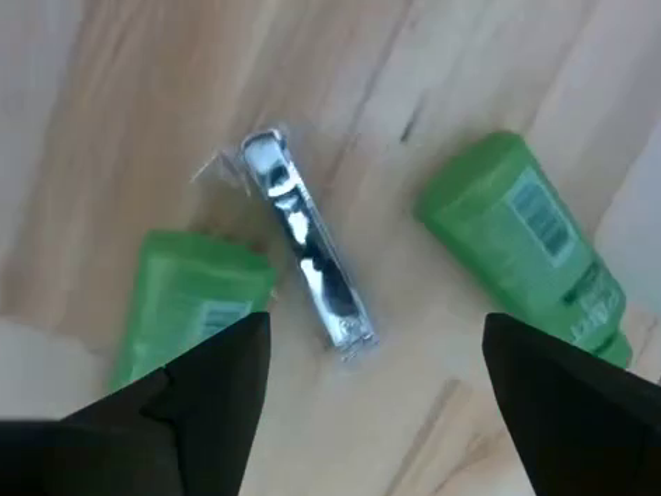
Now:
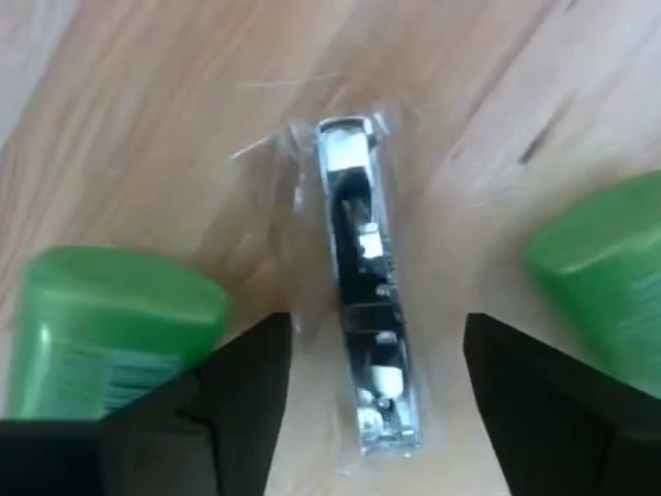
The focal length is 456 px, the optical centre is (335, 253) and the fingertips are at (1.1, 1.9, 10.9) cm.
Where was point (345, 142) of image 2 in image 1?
[263, 150]
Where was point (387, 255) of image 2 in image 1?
[315, 223]
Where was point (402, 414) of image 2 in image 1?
[360, 324]
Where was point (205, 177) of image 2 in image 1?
[177, 190]
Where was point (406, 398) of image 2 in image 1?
[359, 313]
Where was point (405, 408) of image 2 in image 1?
[360, 320]
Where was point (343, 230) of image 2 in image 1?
[278, 214]
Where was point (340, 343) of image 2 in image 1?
[302, 289]
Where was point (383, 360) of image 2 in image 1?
[334, 293]
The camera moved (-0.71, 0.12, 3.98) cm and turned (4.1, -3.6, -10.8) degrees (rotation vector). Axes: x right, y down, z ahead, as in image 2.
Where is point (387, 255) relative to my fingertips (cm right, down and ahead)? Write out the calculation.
Match in image 1: (315, 223)
Lens distortion: small
With the camera's turn undone = (315, 223) rotated by (-4.1, 3.6, 10.8) degrees = (346, 255)
Shift in x = 346 - 387 = -41 px
Pixels from centre = 346 - 335 = 11 px
Depth = (focal length * move right - pixels from centre * move ahead) / shift = (456 * (-0.71) - 11 * 3.98) / (-41) = (-323.76 - 43.78) / (-41) = -367.54 / (-41) = 9.0 cm
Right of the camera = (x - centre x) * depth / focal length = (387 - 335) * 9.0 / 456 = 1.0 cm
Down from the camera = (y - centre y) * depth / focal length = (255 - 253) * 9.0 / 456 = 0.0 cm
From the fingertips = (right, down, depth) - fingertips = (1.0, 0.0, 9.0) - (1.1, 1.9, 10.9) = (-0.1, -1.9, -1.9) cm
Between the fingers? no
